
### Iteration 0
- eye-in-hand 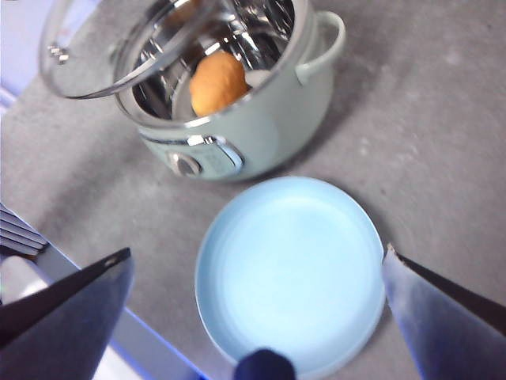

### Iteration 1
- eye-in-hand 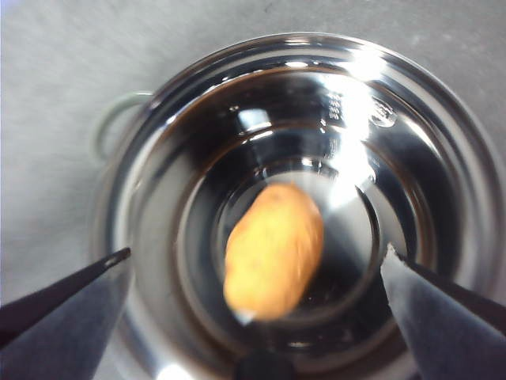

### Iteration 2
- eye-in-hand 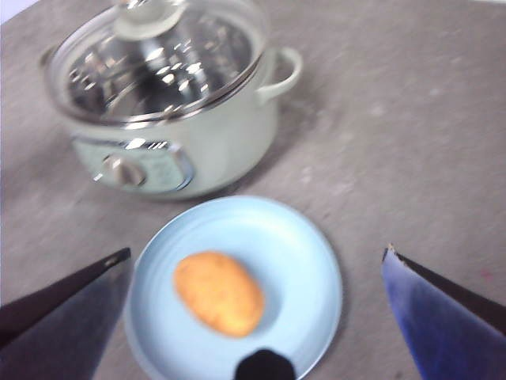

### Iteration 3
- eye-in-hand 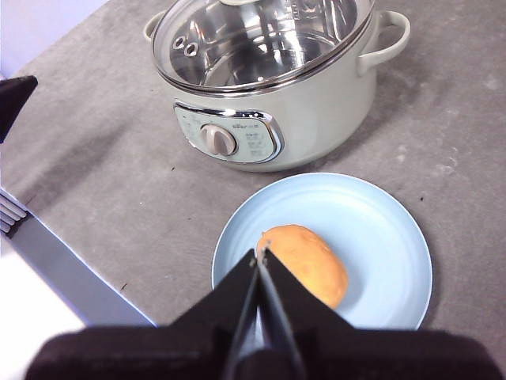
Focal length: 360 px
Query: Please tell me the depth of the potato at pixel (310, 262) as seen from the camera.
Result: 30.2 cm
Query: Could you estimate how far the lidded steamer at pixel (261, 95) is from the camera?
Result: 31.8 cm
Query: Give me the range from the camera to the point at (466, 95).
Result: 42.6 cm
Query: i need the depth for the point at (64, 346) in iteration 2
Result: 9.0 cm
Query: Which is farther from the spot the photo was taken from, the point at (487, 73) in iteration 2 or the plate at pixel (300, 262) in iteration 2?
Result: the point at (487, 73) in iteration 2
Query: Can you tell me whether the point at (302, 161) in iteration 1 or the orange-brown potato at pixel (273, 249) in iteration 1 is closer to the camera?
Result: the orange-brown potato at pixel (273, 249) in iteration 1
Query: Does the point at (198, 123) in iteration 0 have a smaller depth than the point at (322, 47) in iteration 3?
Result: yes
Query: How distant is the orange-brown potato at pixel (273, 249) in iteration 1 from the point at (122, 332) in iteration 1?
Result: 9.8 cm
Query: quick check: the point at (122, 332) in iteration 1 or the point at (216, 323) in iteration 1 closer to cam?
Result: the point at (122, 332) in iteration 1
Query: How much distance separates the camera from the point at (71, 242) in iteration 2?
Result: 41.0 cm
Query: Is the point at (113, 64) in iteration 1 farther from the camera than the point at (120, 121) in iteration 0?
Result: no
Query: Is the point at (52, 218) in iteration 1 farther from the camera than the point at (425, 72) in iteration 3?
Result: no
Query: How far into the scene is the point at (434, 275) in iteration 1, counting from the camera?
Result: 11.0 cm
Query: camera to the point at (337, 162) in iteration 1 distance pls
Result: 28.5 cm
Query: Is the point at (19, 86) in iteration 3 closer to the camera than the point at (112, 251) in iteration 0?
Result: yes
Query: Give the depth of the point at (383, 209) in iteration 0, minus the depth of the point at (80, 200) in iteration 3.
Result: -10.4 cm
